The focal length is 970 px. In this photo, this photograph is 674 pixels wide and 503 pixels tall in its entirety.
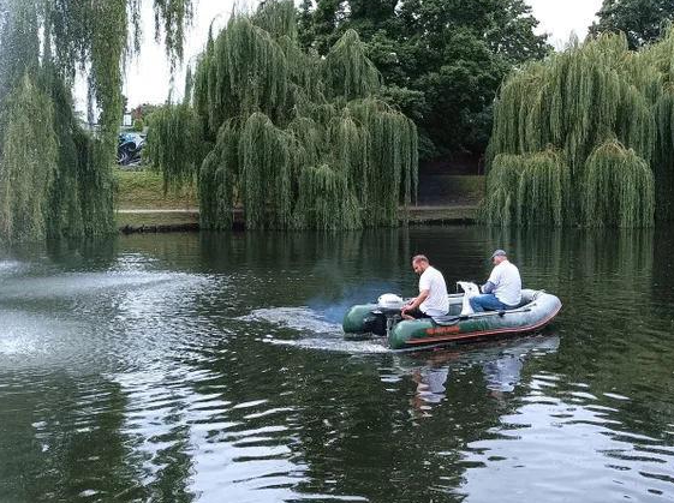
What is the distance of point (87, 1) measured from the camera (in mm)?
23683

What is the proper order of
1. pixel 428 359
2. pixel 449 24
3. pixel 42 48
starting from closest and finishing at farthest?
pixel 428 359 → pixel 42 48 → pixel 449 24

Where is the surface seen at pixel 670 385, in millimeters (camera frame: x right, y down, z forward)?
(3543, 1430, 10141)

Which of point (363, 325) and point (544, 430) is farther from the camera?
point (363, 325)

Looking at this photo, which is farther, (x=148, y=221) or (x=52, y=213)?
(x=148, y=221)

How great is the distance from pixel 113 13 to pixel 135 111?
32.5 m

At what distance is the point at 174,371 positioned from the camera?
10957 mm

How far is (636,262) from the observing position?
21280 mm

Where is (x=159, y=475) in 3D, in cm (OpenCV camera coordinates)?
(-133, 169, 750)

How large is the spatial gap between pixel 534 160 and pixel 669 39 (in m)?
8.20

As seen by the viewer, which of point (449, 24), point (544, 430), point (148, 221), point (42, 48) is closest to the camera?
point (544, 430)

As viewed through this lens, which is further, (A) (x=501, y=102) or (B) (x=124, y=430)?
(A) (x=501, y=102)

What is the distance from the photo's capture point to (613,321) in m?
14.1

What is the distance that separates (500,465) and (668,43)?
1156 inches

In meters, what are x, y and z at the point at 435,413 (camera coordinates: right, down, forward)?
(0.94, 1.54, 9.24)

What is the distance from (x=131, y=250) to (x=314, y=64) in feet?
35.9

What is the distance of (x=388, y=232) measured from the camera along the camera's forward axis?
30836 millimetres

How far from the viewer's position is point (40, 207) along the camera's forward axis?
75.0 ft

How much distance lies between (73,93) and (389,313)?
15010 mm

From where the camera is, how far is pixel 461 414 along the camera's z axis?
30.2ft

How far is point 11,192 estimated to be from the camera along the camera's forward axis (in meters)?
22.4

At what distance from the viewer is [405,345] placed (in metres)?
12.0

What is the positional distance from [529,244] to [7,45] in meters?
13.8
